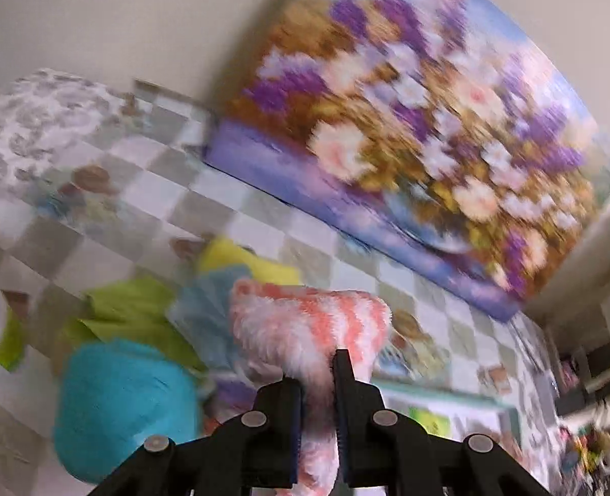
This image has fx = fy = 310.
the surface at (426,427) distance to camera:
26.2 centimeters
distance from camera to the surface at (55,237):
24.0 centimeters
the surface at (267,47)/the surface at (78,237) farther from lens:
the surface at (267,47)
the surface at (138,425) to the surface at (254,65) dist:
37.3 centimeters
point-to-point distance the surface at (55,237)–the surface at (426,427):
42.3 centimeters
